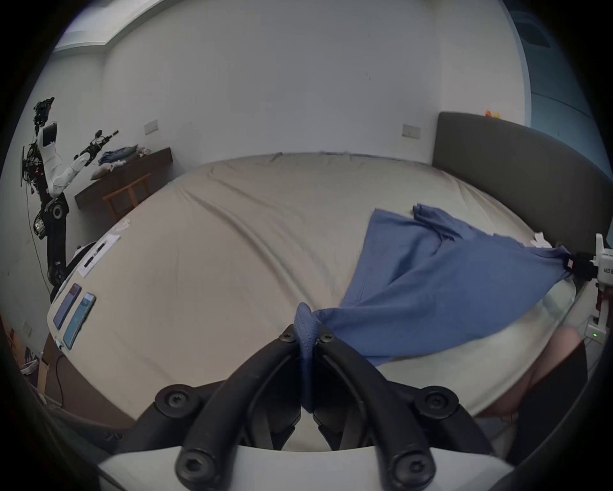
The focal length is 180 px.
| the surface at 300,170 or the surface at 172,363 nearer camera | The surface at 172,363 |
| camera range to the surface at 316,114 | 108.3cm |
| the surface at 228,297 depth | 26.4cm |
| which nearer the surface at 266,128 vs the surface at 228,199 | The surface at 228,199 |
